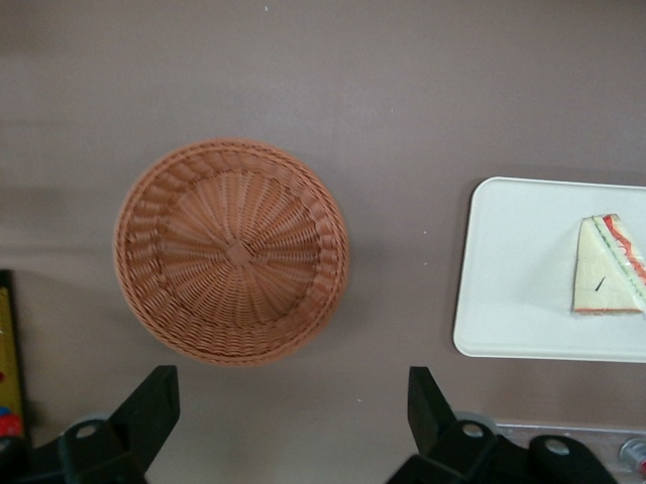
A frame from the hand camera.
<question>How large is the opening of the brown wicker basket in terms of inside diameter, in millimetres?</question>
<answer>274</answer>
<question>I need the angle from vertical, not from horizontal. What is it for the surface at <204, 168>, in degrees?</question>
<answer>38</answer>
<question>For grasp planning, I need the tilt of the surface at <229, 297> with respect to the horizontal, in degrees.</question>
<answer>5</answer>
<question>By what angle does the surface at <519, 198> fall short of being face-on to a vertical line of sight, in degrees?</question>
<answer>1</answer>
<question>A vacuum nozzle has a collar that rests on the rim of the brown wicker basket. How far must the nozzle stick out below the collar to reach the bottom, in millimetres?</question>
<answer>47</answer>
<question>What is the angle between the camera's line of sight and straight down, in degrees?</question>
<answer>11</answer>
